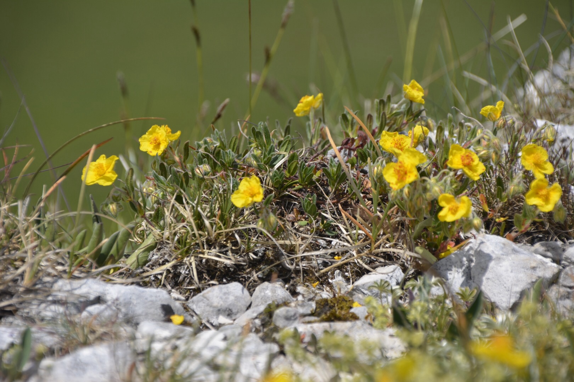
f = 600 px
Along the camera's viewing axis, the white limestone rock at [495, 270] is 37.2 centimeters out.
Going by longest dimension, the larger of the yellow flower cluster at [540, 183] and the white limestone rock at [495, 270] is the white limestone rock.
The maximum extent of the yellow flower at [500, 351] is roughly 2.6 centimeters.
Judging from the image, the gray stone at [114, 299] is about 7.8 centimeters long.
